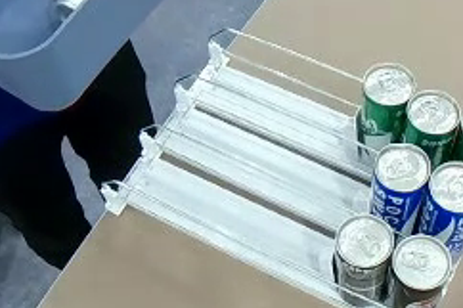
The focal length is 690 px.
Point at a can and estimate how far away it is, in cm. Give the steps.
Pixel: (402, 167)
Edge pixels: (374, 182), (424, 195)
Span in pixels = sqrt((424 - 374)^2 + (195 - 182)^2) = 52 px
True span ≈ 4.7 cm
Depth = focal length * true span / span in pixels = 690 * 4.7 / 52 = 62.4 cm
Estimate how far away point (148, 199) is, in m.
0.762
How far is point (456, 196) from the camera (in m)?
0.599
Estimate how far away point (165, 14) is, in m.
2.099
